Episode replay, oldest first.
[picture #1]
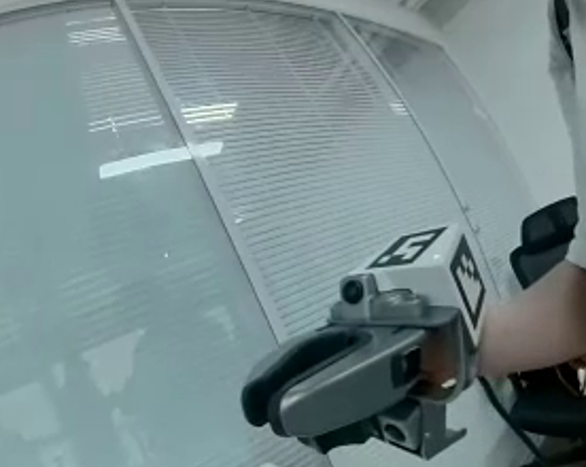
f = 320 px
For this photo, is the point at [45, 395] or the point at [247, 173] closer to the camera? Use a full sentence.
Comparing the point at [45, 395] and the point at [247, 173], the smaller distance from the camera belongs to the point at [45, 395].
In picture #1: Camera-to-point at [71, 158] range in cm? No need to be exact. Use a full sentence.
The camera sees the point at [71, 158] at a depth of 69 centimeters.
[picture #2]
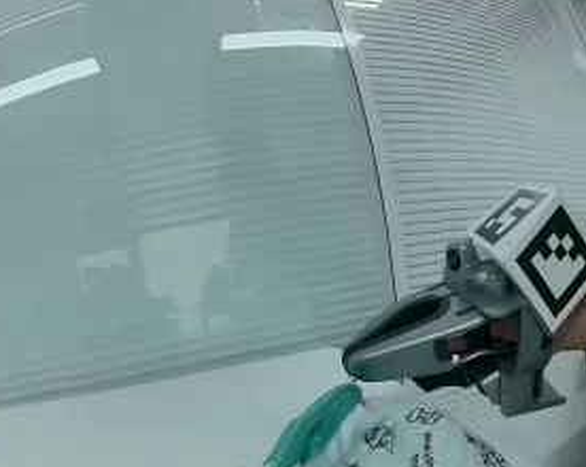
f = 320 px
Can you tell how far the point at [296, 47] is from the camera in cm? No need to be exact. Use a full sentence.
In this image, the depth of the point at [296, 47] is roughly 68 centimeters.
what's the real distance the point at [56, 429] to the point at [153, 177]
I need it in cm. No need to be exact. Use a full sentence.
The point at [153, 177] lies at a distance from the point at [56, 429] of about 46 centimeters.
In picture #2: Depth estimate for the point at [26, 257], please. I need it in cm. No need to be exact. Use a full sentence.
The depth of the point at [26, 257] is 49 centimeters.
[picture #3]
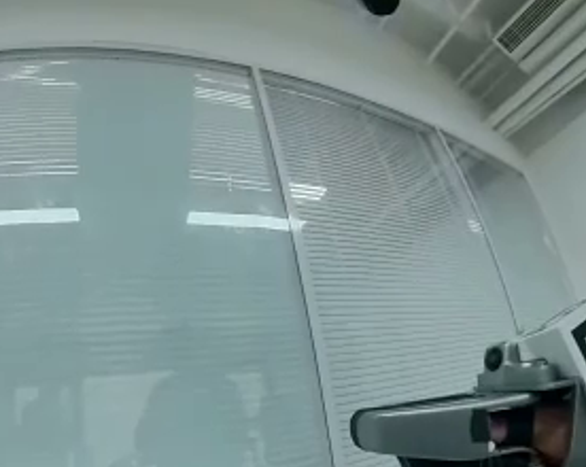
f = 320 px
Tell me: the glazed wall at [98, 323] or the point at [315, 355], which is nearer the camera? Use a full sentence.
Between the point at [315, 355] and the glazed wall at [98, 323], the nearer to the camera turns out to be the glazed wall at [98, 323].
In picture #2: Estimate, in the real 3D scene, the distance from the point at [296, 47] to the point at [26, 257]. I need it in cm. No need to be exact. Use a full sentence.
The point at [296, 47] and the point at [26, 257] are 68 centimeters apart.
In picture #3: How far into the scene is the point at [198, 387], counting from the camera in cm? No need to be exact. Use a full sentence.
From where the picture was taken, the point at [198, 387] is about 62 centimeters away.
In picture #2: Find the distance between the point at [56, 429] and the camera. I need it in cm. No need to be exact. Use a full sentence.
The distance from the camera to the point at [56, 429] is 32 centimeters.
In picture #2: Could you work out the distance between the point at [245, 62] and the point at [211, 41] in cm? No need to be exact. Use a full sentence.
As the crow flies, the point at [245, 62] to the point at [211, 41] is 8 centimeters.
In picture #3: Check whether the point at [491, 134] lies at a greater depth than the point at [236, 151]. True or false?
True.
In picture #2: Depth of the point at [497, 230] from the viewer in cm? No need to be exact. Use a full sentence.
The point at [497, 230] lies at roughly 22 centimeters from the camera.
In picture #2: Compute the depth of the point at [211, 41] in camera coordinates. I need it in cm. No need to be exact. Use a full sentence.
The distance between the camera and the point at [211, 41] comes out to 63 centimeters.
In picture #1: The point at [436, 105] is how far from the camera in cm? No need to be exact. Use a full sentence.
The point at [436, 105] appears at a camera distance of 173 centimeters.
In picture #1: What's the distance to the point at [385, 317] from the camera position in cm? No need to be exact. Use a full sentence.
The point at [385, 317] sits 21 centimeters from the camera.
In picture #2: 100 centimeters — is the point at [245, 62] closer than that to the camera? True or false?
True.
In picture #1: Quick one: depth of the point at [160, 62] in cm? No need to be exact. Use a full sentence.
The camera depth at the point at [160, 62] is 95 centimeters.
